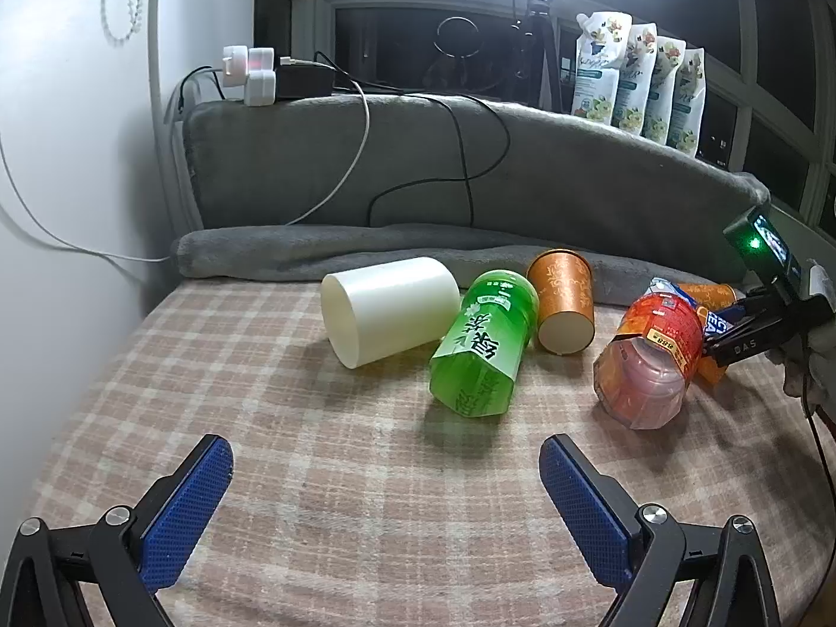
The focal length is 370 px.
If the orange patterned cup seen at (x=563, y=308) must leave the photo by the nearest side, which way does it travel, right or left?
right
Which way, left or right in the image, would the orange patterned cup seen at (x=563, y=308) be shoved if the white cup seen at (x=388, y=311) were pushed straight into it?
right
